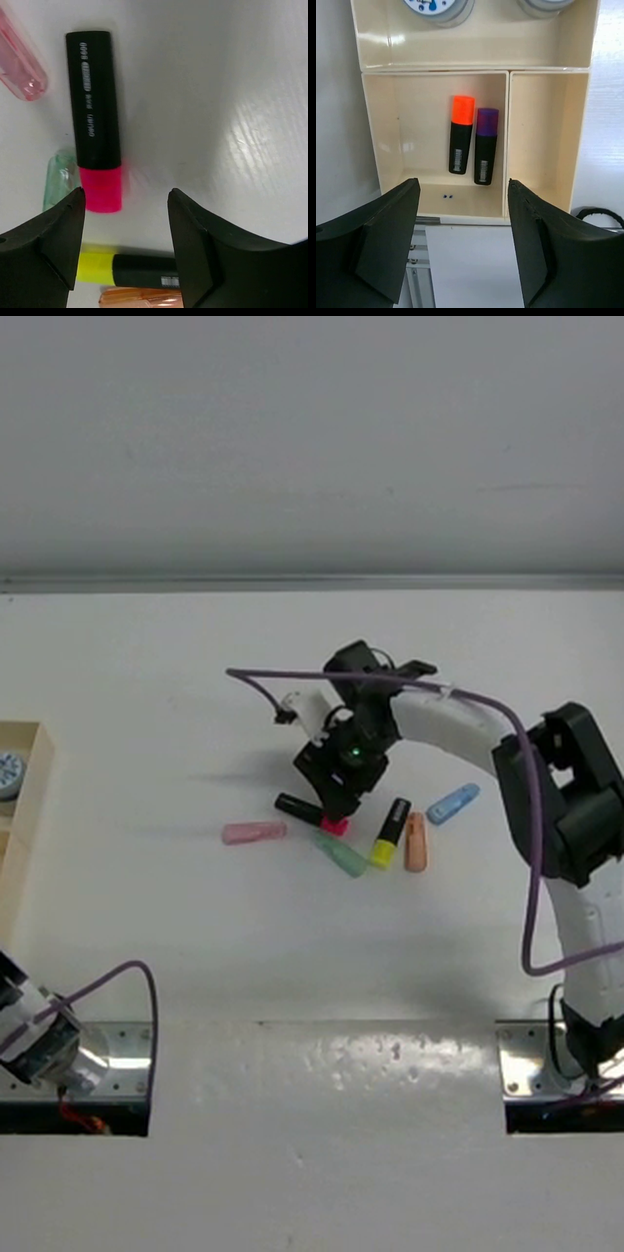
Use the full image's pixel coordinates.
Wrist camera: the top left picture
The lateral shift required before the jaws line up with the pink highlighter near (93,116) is 1.7 centimeters left.
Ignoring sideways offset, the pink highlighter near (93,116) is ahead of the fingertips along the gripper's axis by 2.3 centimeters.
